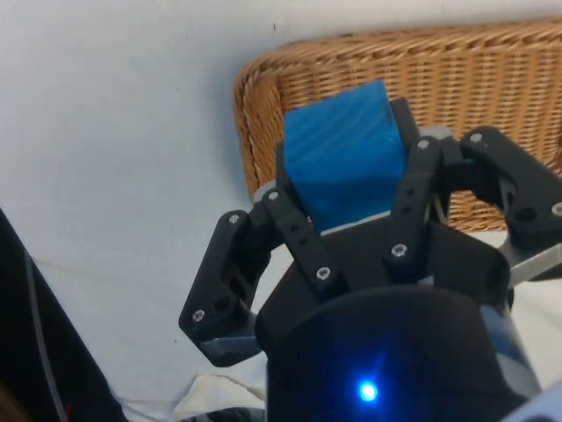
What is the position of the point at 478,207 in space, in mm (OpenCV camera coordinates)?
(175, -12, 482)

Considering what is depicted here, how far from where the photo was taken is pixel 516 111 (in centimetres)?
44.9

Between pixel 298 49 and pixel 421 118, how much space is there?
14.1 centimetres

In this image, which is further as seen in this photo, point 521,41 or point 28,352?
point 28,352

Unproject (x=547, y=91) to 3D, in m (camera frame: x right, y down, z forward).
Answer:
(0.215, -0.104, 0.437)

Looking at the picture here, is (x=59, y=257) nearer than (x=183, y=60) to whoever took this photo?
No

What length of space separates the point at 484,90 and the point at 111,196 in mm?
356

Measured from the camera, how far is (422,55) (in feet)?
1.176

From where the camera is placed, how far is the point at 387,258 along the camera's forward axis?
0.445ft

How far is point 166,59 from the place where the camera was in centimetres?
42.7

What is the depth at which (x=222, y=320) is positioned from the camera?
0.156 metres

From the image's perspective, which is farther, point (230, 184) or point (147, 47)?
point (230, 184)

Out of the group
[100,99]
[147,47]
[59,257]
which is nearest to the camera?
[147,47]

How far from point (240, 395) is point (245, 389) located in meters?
0.014

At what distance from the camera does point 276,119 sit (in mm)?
437

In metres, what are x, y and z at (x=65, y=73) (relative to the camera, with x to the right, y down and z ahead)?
(-0.176, -0.119, 0.438)

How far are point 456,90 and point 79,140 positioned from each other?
0.329 meters

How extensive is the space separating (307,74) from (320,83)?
0.044 ft

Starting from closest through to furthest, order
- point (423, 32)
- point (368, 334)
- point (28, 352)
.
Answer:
point (368, 334)
point (423, 32)
point (28, 352)

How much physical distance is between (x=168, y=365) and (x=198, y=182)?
13.69 inches

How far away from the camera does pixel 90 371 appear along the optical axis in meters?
1.128

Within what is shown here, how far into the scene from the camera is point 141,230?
1.854ft

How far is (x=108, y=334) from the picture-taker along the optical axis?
0.701 metres
